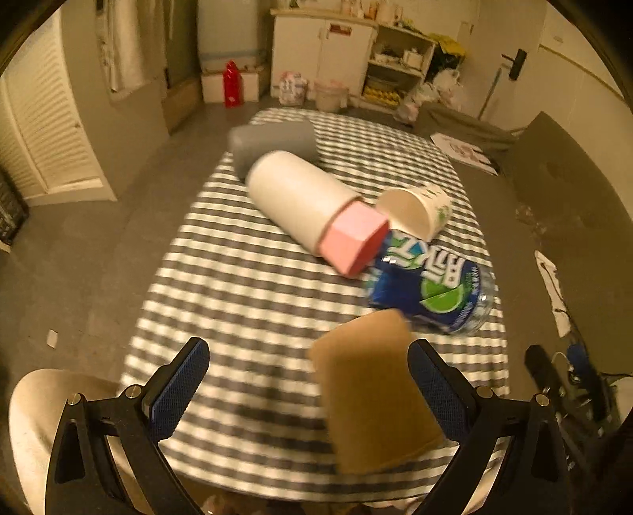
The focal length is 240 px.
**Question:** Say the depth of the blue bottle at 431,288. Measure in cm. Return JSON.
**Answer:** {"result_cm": 16.6}

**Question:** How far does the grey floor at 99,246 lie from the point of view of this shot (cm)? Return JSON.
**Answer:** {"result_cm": 76.7}

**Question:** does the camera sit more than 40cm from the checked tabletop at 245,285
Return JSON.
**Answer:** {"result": false}

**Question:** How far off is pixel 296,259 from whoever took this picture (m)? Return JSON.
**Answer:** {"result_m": 0.234}

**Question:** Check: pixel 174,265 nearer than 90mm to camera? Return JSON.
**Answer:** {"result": false}

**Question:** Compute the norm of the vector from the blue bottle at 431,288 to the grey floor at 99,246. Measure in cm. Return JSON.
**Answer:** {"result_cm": 117.7}

